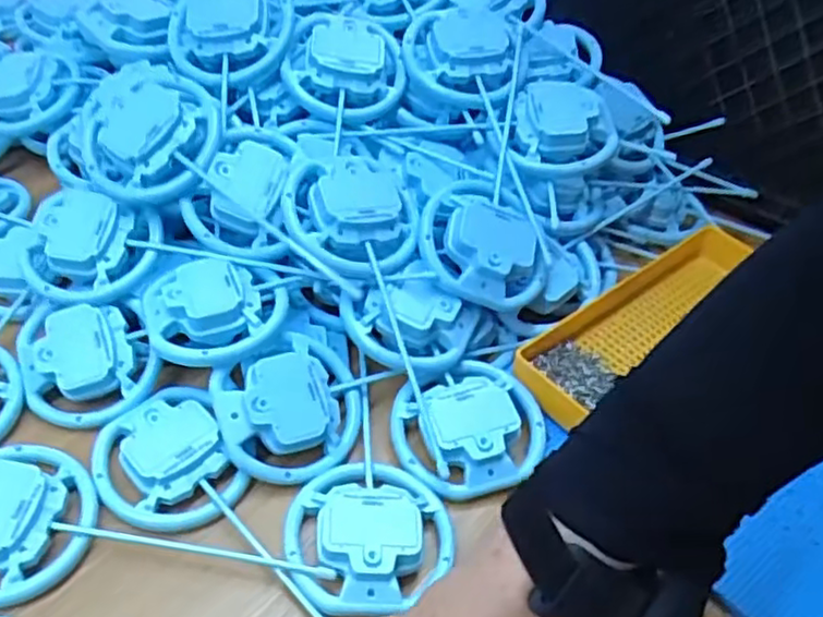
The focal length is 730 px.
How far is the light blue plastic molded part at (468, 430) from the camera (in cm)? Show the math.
Opposite edges: (389, 430), (546, 430)
True size: about 10.7 cm
Apparent size = 546 - 389 = 157 px
Distance = focal length * true size / apparent size = 730 * 10.7 / 157 = 49.8 cm
